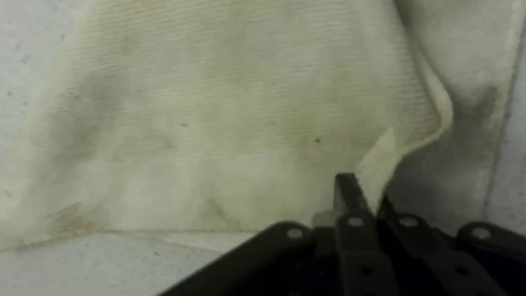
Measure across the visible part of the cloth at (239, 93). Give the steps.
Physical size ~ 20.7 cm
Edge pixels: (43, 93), (507, 93)
Size in pixels = 507 - 43 = 464 px
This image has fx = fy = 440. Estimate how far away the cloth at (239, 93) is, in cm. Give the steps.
Depth = focal length * physical size / size in pixels = 440 * 20.7 / 464 = 19.6 cm
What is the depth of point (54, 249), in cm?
27.8
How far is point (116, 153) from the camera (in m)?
0.227
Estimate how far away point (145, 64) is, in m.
0.198
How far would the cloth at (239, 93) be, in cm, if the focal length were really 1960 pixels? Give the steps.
Depth = focal length * physical size / size in pixels = 1960 * 20.7 / 464 = 87.4 cm
